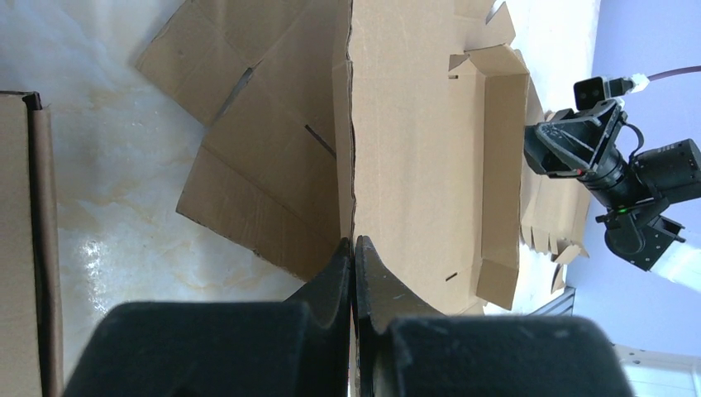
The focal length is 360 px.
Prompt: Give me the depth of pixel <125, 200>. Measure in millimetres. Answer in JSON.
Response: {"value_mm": 224}

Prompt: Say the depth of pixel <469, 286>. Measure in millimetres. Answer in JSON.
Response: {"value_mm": 492}

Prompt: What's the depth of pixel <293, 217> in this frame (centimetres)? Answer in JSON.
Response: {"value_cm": 29}

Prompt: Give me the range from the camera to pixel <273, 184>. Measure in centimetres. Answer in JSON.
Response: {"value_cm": 28}

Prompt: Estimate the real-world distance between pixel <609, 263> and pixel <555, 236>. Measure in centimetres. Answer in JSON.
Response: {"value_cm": 20}

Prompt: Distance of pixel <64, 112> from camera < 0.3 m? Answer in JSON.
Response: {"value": true}

